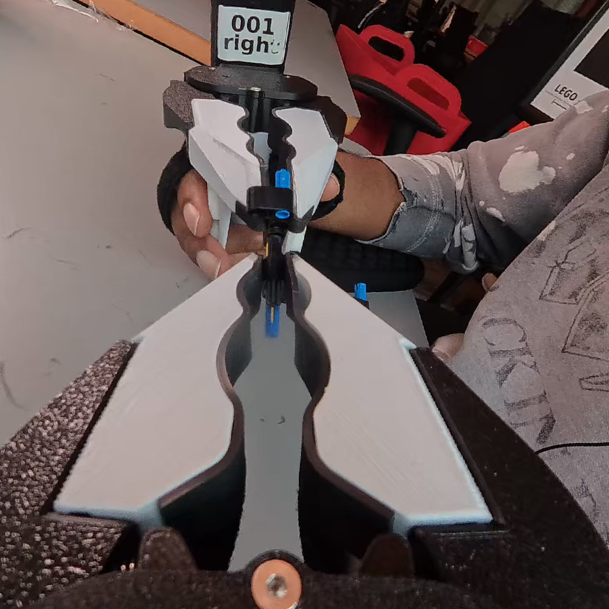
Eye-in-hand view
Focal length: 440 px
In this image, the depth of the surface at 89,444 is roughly 2.8 inches.
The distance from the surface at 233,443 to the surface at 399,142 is 39.4 inches.
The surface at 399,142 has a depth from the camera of 38.4 inches.
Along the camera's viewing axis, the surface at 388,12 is 136.6 inches out.
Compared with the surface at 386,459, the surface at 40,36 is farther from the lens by 15.1 inches.
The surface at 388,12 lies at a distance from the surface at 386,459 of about 163.0 inches.
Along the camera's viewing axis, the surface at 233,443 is 2.9 inches out.
